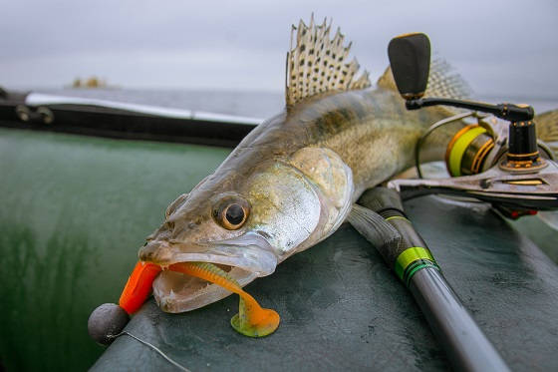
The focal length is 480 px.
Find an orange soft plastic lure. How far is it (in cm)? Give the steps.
Location: (210, 273)
Edges: (131, 275), (278, 315)
Size in the image = √((278 − 131)² + (315 − 275)²) = 152 px
Physical size ≈ 8.0 cm
Depth = focal length × physical size ÷ size in the image = 480 × 8.0 ÷ 152 = 25.3 cm
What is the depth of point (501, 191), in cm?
34.3
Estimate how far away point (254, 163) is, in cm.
31.2
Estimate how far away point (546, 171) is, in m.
0.332
